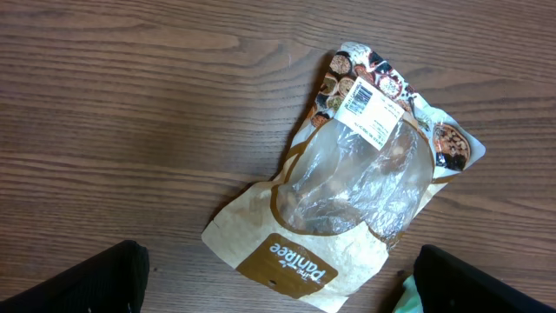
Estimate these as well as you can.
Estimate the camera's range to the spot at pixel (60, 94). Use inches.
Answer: I'd say 9.5 inches.
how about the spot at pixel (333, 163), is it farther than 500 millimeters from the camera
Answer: no
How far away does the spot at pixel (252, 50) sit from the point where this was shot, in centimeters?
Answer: Estimated at 25.4 centimeters.
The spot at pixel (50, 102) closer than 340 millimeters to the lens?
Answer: yes
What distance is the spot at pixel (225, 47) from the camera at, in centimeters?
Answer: Roughly 25.2 centimeters.
